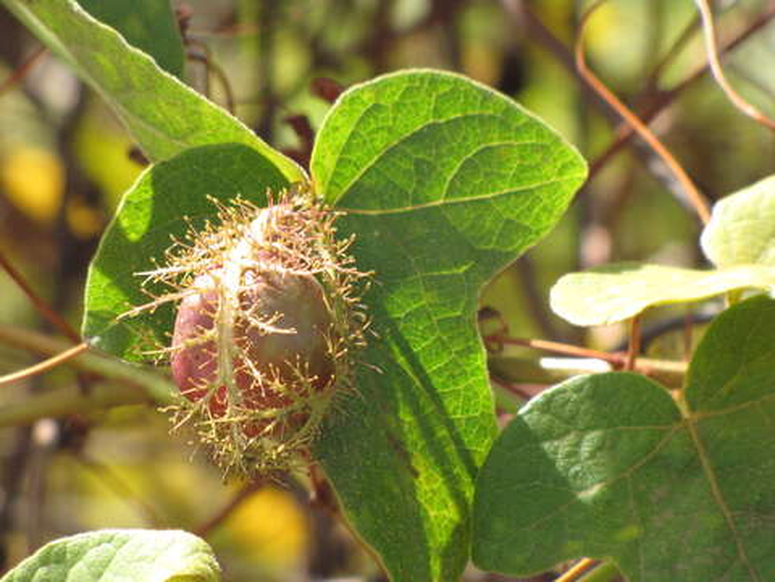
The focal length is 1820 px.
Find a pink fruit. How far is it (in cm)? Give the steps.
Pixel: (260, 330)
Opposite edges: (247, 472), (270, 201)
Size in the image = sqrt((270 - 247)**2 + (472 - 201)**2) = 272 px
Physical size ~ 3.4 cm
Depth = focal length * physical size / size in the image = 1820 * 3.4 / 272 = 22.8 cm
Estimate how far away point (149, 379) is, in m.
0.28
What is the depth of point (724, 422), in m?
0.24
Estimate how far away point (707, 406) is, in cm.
24.0
